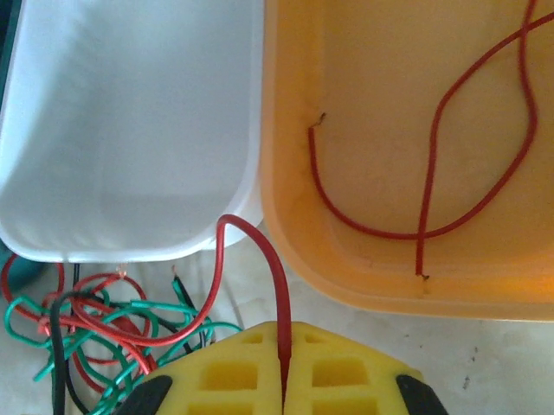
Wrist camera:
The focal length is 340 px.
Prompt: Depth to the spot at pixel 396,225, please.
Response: 0.186m

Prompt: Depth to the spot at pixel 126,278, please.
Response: 0.229m

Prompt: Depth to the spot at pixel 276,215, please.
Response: 0.140m

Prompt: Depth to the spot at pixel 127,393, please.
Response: 0.200m

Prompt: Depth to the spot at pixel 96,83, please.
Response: 0.258m

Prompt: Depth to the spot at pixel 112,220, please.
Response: 0.240m

